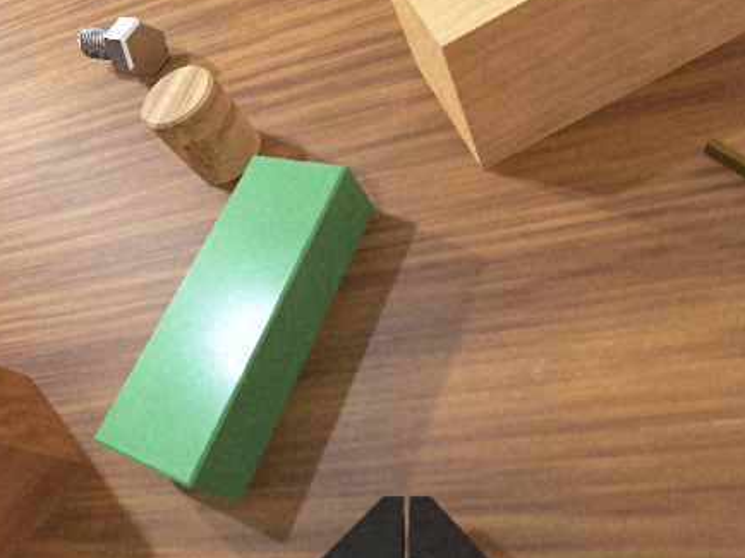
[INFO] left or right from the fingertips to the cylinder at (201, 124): left
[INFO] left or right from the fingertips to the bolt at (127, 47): left
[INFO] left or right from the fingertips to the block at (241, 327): left
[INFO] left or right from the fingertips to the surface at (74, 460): left
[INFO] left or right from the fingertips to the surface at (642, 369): right
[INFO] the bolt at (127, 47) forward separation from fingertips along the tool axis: 5.2 in
